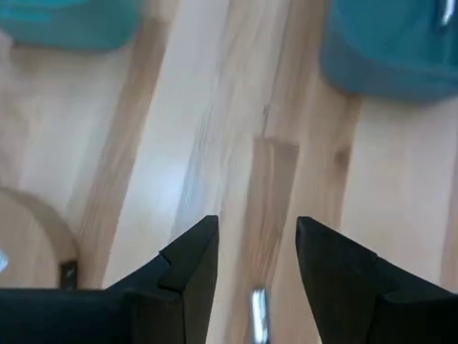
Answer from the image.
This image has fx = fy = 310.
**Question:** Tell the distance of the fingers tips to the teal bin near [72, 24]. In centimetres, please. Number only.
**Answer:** 20.2

